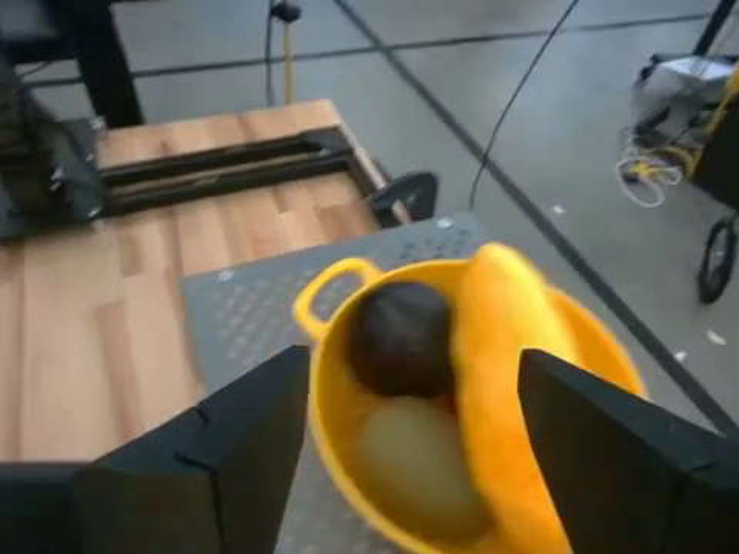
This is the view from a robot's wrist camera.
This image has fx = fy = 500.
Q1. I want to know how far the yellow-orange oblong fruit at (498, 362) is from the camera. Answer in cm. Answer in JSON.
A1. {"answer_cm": 18.4}

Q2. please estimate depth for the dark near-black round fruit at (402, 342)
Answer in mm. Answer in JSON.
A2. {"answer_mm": 222}

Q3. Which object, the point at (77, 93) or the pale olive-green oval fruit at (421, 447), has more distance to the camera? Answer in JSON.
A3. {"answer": "point at (77, 93)"}

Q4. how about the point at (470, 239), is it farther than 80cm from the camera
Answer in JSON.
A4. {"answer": false}

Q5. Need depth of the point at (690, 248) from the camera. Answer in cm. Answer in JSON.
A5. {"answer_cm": 193.2}

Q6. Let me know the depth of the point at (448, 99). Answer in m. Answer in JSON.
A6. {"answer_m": 2.576}

